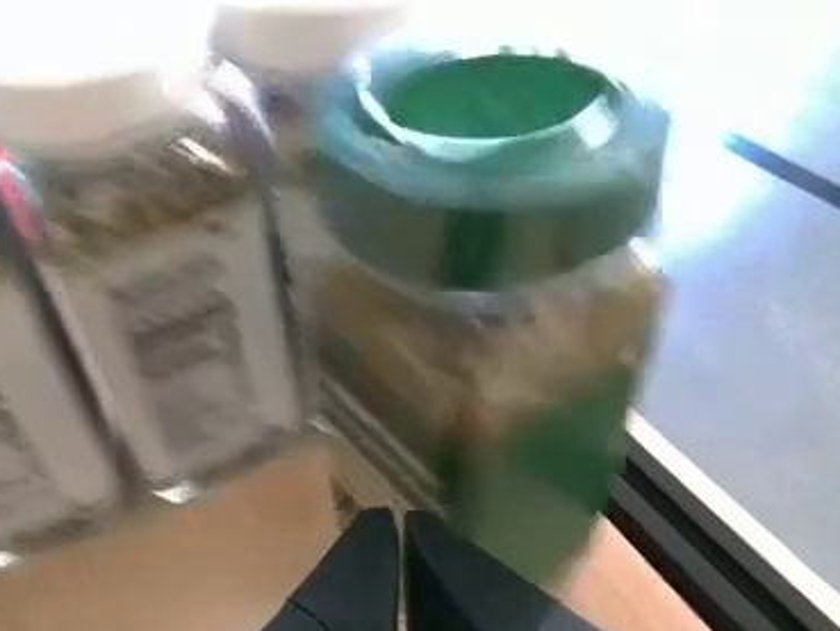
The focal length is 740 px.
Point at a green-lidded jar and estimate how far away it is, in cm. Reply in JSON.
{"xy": [490, 146], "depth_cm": 8.2}
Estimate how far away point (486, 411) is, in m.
0.095
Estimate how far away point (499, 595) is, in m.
0.077
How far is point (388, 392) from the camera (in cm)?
10.5
